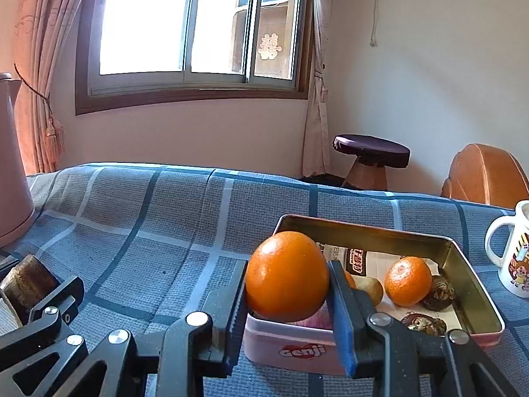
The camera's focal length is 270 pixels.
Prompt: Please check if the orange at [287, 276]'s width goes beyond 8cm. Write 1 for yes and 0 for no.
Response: 0

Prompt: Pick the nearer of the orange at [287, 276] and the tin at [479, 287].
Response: The orange

